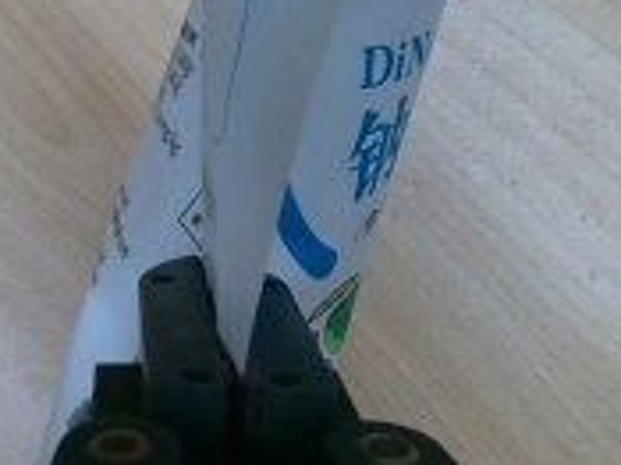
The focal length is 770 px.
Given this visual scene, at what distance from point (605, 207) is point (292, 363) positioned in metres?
0.156

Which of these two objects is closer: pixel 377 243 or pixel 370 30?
pixel 370 30

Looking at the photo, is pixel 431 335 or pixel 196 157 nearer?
pixel 196 157

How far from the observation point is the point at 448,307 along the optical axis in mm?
213

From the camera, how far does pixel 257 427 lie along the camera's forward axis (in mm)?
79

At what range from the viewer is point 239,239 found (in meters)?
0.095

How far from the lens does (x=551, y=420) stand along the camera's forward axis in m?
0.218

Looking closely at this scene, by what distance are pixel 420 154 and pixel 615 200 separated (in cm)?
5.2

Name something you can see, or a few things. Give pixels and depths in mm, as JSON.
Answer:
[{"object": "pouch", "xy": [299, 104], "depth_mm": 90}]

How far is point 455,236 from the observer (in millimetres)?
213

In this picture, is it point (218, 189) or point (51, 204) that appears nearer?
point (218, 189)

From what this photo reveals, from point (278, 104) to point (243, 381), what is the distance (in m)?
0.031

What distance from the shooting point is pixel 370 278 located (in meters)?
0.209

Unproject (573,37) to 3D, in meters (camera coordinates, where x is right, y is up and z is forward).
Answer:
(0.064, 0.049, 0.218)

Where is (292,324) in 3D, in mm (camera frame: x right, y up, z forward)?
(-2, -11, 96)

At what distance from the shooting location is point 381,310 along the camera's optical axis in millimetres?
210

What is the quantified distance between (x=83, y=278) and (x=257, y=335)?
11.7 centimetres

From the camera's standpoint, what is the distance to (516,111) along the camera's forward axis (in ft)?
0.707
